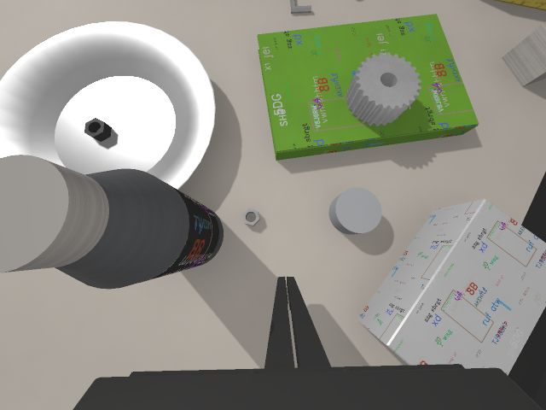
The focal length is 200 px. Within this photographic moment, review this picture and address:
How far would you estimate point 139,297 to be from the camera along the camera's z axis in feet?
0.52

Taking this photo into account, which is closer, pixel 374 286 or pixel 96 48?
pixel 374 286

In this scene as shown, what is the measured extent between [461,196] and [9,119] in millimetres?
394

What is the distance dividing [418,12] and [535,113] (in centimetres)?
15.4

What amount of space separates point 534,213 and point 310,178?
4.262ft

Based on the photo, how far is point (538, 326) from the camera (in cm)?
78.7

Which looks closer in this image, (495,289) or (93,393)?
(93,393)

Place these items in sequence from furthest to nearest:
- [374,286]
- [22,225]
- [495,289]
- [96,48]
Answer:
[96,48] > [374,286] > [495,289] > [22,225]

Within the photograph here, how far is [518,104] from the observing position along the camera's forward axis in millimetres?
196

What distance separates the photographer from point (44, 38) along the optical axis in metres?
0.21

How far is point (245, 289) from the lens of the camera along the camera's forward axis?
161 mm

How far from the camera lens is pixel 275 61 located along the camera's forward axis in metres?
0.18

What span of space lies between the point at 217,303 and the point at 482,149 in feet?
0.89

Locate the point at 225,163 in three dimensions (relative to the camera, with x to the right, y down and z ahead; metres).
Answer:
(-0.043, -0.037, 0.182)

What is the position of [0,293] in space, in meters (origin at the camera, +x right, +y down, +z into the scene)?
(-0.215, 0.070, 0.160)

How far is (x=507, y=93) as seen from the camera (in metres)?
0.20

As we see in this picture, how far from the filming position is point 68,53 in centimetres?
18.6
